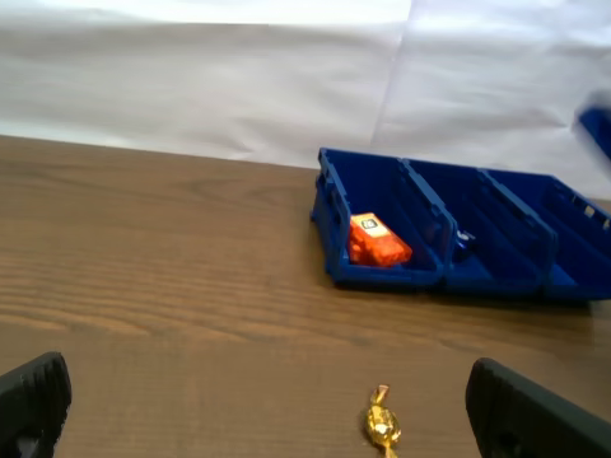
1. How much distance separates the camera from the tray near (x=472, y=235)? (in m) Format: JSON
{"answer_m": 0.501}
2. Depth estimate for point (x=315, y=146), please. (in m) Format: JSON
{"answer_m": 0.612}
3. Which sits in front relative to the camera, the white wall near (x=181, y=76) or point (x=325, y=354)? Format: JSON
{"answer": "point (x=325, y=354)"}
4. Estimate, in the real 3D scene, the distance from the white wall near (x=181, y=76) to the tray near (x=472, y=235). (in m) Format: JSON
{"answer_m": 0.417}
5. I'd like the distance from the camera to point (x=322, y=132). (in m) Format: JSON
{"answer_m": 0.603}
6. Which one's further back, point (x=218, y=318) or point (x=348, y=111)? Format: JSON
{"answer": "point (x=348, y=111)"}
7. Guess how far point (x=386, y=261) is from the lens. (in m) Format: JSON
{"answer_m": 0.394}
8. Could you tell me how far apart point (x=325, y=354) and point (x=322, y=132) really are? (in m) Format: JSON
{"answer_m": 0.364}
